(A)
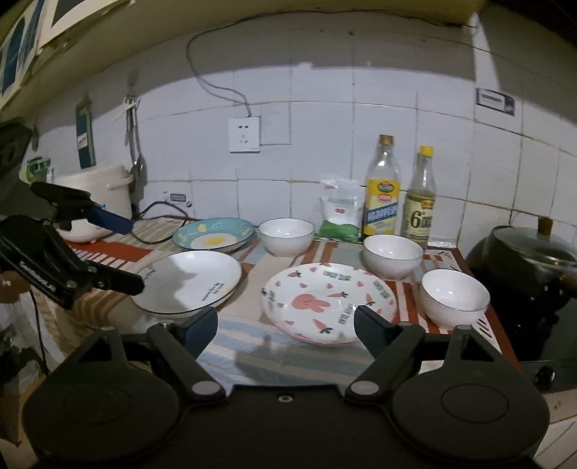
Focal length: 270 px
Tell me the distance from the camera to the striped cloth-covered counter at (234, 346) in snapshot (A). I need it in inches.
13.1 inches
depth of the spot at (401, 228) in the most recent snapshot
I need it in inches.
24.3 inches
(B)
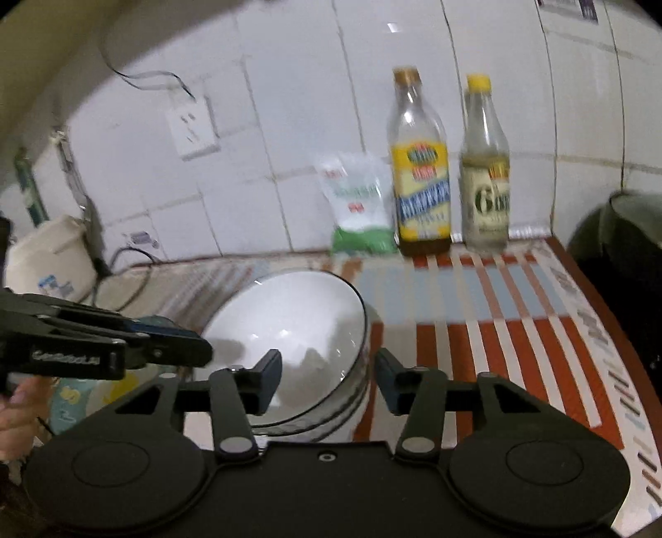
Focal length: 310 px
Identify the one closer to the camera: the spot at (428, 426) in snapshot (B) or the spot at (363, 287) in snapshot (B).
the spot at (428, 426) in snapshot (B)
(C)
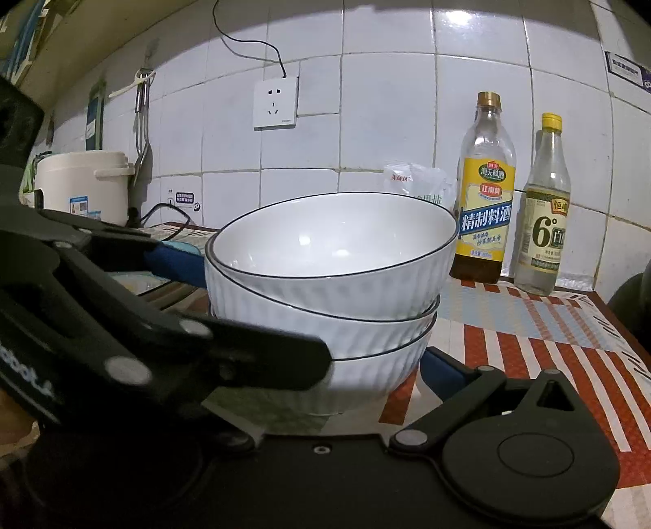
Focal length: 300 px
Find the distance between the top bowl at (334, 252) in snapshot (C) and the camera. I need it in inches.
7.1 inches
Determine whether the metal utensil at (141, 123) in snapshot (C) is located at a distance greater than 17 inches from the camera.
yes
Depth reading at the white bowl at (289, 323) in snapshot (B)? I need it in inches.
8.8 inches
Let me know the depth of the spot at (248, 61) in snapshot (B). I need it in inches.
14.3 inches
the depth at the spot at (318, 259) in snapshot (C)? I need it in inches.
7.1 inches
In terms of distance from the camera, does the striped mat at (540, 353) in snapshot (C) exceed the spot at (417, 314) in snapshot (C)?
yes
